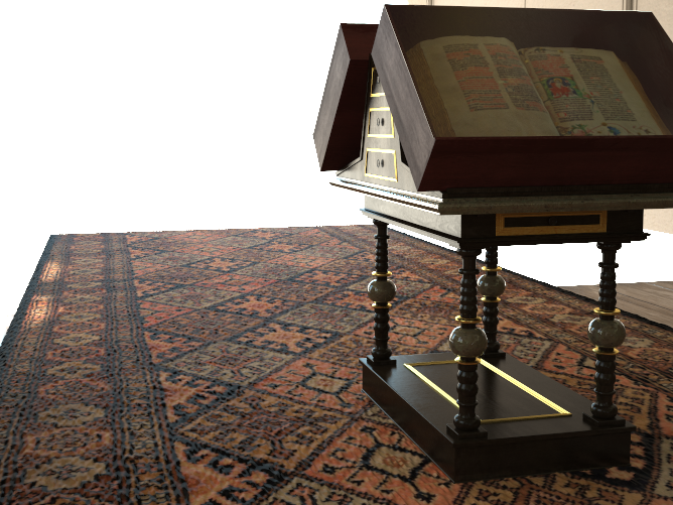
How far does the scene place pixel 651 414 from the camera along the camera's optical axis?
4.55 meters

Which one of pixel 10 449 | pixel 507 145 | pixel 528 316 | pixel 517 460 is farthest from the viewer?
pixel 528 316

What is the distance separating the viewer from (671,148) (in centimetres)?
345

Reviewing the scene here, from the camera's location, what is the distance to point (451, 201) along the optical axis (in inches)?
133

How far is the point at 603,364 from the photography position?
12.6ft

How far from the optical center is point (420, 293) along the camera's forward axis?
774 cm

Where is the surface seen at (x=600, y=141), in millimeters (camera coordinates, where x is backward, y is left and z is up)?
(-3336, -983, 413)

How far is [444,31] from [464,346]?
1.27 meters

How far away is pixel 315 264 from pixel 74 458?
5515 mm

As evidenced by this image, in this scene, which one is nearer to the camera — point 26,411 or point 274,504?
point 274,504

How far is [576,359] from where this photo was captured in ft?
18.4

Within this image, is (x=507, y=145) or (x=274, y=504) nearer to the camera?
(x=507, y=145)

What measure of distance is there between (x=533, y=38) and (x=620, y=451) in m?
1.78

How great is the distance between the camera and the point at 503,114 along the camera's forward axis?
333 centimetres

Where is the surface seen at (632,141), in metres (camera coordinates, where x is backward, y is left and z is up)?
(-3.37, -1.11, 0.42)

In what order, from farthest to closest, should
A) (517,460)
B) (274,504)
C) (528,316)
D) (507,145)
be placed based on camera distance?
(528,316) > (517,460) > (274,504) > (507,145)

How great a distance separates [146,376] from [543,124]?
292 cm

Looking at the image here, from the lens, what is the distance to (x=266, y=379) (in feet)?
16.9

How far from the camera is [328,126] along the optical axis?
15.1 feet

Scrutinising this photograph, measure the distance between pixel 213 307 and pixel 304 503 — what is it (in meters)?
3.77

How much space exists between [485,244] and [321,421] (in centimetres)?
139

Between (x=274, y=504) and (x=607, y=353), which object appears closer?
(x=274, y=504)

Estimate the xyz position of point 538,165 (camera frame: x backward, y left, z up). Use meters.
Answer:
(-3.38, -0.76, 0.33)
